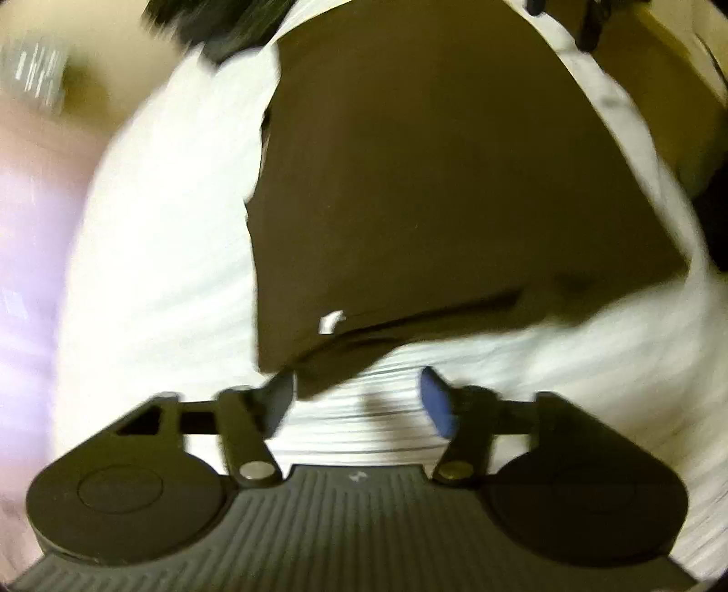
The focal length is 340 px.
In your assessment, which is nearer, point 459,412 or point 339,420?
point 459,412

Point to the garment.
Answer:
(432,182)

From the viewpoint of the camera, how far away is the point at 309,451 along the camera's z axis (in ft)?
0.728

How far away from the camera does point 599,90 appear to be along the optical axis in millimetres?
181

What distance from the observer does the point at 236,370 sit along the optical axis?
0.958 ft

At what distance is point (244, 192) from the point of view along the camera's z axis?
0.355 metres

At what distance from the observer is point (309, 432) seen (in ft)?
0.740

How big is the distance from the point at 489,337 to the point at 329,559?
158 millimetres

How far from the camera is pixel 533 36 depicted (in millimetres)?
195

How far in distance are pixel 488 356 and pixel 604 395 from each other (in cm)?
6.9

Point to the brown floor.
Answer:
[646,55]

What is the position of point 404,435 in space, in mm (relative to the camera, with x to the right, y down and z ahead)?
(24, 76, 189)

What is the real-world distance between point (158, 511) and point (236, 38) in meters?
0.868

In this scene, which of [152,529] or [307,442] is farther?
[307,442]

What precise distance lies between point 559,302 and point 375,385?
0.395 ft

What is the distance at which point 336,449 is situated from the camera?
0.211m

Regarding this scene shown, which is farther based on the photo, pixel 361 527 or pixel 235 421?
pixel 235 421

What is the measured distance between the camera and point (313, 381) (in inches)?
8.81

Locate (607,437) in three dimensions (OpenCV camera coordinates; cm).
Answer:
(5.8, 3.2, 6.1)

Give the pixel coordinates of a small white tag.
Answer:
[331, 320]
